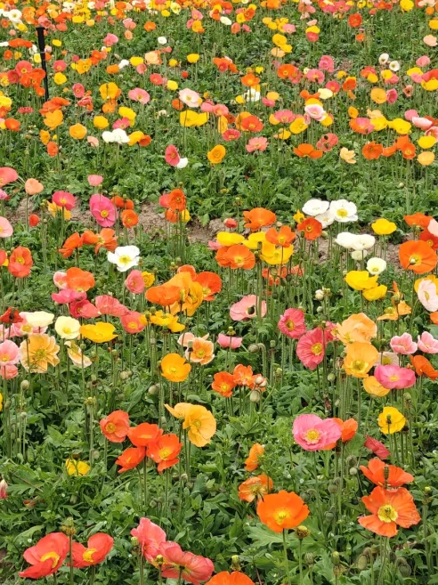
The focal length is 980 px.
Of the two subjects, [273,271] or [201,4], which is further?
[201,4]

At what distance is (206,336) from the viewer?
3807 mm

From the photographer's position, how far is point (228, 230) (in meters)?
4.11

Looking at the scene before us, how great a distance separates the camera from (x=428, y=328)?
12.5 ft

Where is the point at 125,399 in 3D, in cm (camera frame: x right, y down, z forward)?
(-32, 37, 343)

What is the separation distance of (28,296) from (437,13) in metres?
5.00

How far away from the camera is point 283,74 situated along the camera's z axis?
529 cm

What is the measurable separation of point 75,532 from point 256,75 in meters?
3.17

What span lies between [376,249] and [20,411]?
194cm

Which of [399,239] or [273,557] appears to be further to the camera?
[399,239]

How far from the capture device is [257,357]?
3692 mm

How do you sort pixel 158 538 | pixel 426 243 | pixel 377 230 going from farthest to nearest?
1. pixel 377 230
2. pixel 426 243
3. pixel 158 538

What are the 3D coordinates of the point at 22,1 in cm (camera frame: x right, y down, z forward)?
(-181, -268, 892)

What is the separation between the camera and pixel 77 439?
10.5 feet

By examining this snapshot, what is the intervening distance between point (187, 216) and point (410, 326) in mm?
968

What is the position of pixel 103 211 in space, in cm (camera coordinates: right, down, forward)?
(-41, -29, 351)

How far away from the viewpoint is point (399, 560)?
2.62m

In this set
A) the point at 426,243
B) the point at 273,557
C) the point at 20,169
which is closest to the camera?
the point at 273,557

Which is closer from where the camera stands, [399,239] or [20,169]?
[399,239]

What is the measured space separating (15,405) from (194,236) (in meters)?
1.84

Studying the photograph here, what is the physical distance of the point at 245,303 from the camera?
3.29 metres

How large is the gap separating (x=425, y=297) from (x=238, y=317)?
2.16ft

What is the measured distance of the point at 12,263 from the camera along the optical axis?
3412 millimetres
